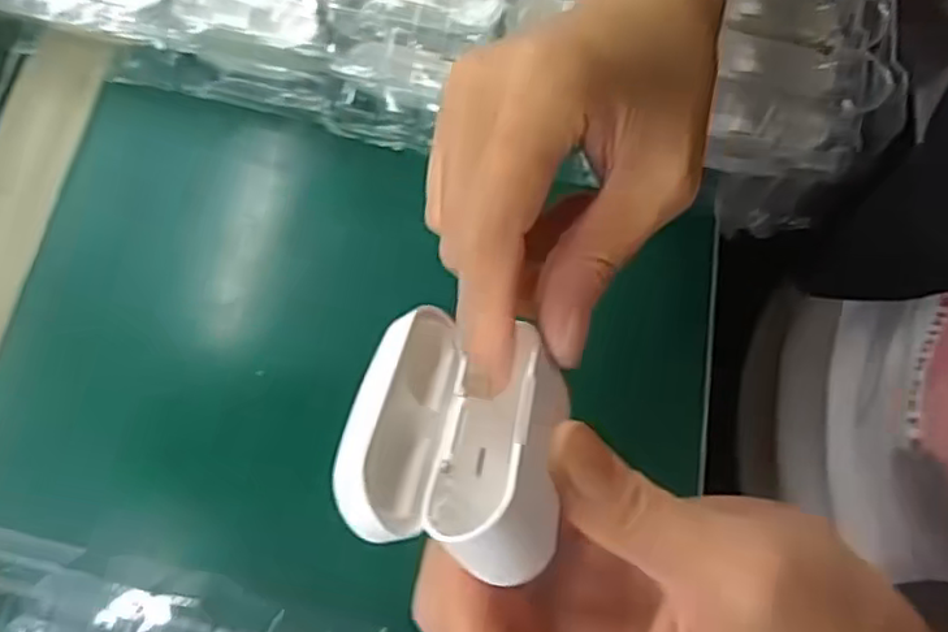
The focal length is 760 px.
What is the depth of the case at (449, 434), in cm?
18.6
